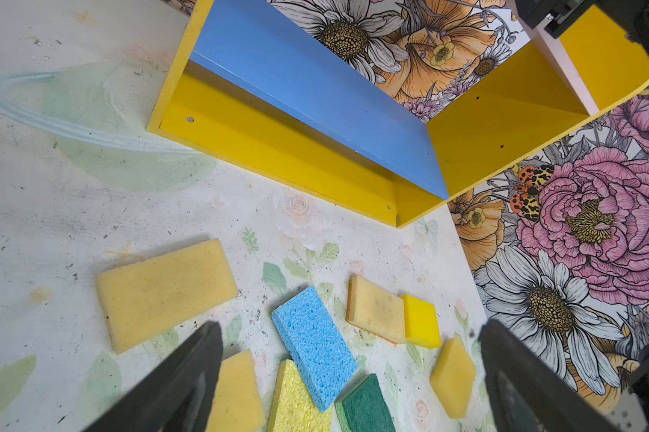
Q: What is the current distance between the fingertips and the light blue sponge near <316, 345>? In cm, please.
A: 31.9
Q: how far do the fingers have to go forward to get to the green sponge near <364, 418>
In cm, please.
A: 14.2
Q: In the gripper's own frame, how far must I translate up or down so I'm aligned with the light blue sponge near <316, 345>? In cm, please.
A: down: 26.1
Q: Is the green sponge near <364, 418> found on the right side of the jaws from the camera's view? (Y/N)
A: Y
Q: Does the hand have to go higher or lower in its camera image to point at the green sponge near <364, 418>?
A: down
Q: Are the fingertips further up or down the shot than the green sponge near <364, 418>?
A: up
